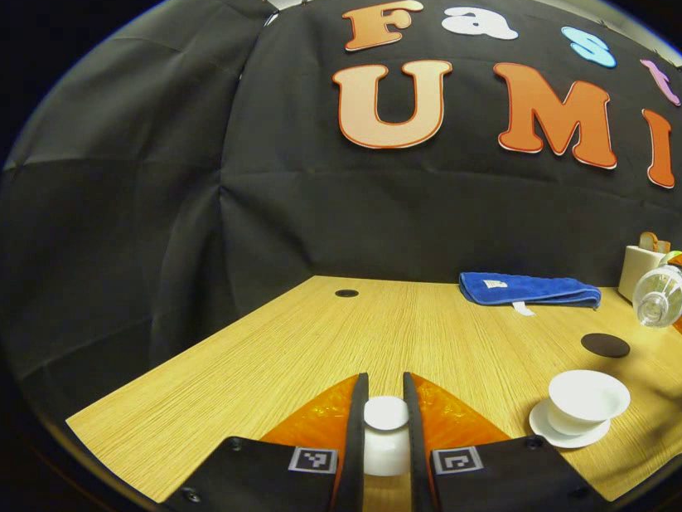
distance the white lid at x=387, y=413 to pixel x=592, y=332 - 496 millimeters
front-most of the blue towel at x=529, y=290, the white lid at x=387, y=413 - the white lid
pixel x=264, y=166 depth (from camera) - 691 millimeters
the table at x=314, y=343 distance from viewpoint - 394 millimeters
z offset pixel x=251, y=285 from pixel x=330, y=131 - 107 millimeters
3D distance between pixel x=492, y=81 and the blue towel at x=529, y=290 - 650 millimeters
